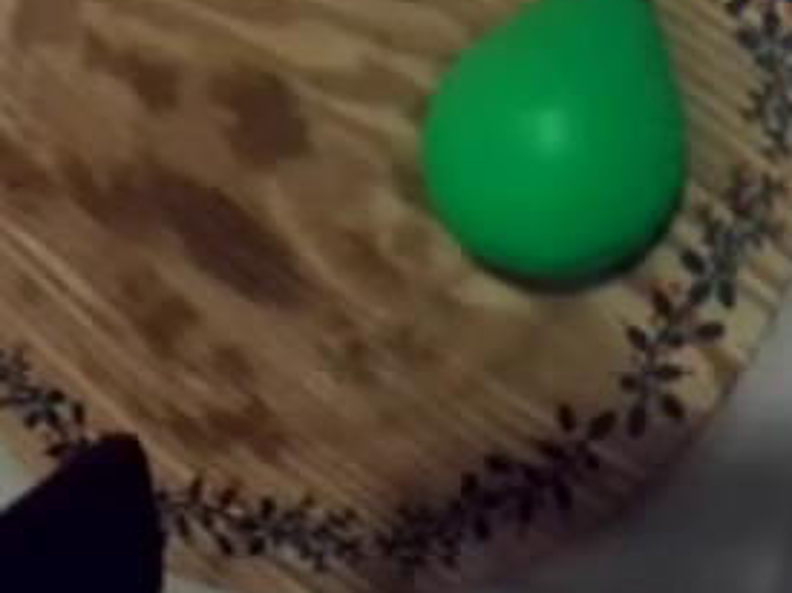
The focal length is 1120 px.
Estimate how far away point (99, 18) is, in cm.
38.1
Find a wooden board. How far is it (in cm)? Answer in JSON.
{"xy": [205, 67], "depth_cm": 36.7}
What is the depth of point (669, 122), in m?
0.289
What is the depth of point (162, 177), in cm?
36.9
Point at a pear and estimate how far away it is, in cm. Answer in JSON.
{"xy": [551, 154], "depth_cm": 27.5}
